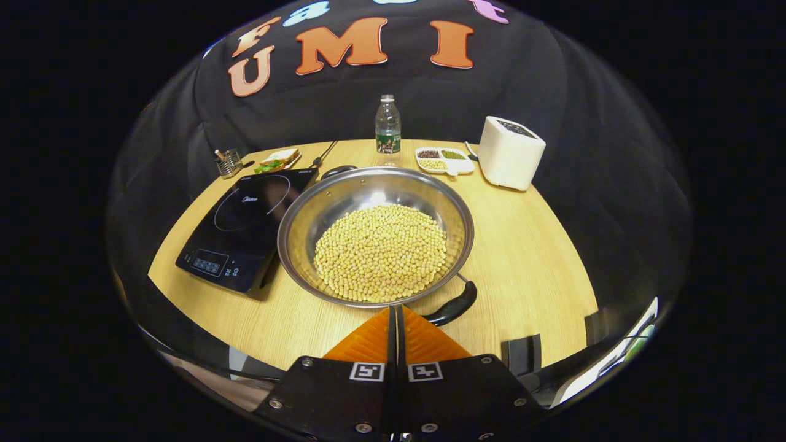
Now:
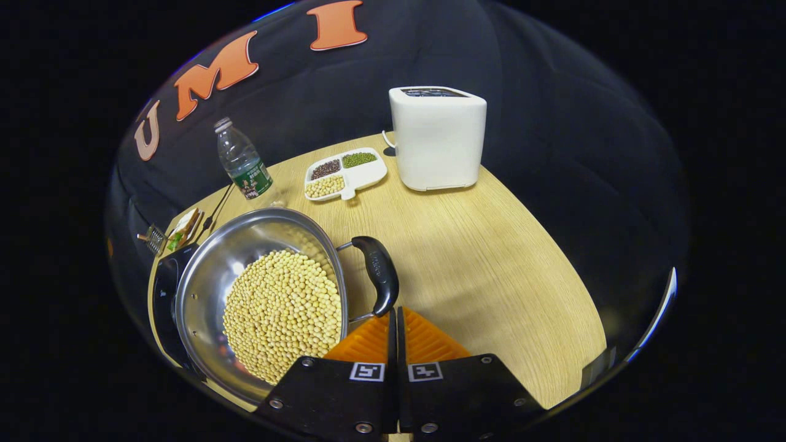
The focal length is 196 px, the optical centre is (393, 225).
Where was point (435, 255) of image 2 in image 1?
[500, 215]
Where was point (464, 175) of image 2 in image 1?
[521, 183]
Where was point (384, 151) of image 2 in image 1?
[468, 156]
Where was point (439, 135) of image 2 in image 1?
[515, 156]
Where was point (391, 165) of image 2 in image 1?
[475, 165]
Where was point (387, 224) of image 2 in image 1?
[472, 199]
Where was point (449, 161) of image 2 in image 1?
[515, 173]
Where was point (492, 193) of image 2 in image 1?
[536, 199]
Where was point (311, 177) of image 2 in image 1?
[418, 155]
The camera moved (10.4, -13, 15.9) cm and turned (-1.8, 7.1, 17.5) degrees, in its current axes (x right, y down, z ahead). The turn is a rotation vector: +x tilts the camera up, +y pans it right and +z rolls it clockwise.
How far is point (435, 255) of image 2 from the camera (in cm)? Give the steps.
Same point in image 1: (500, 215)
Lens distortion: too large to triangulate
Estimated depth ≈ 21.9 cm
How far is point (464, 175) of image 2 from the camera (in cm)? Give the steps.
Same point in image 1: (521, 183)
Lens distortion: too large to triangulate
Estimated depth ≈ 25.8 cm
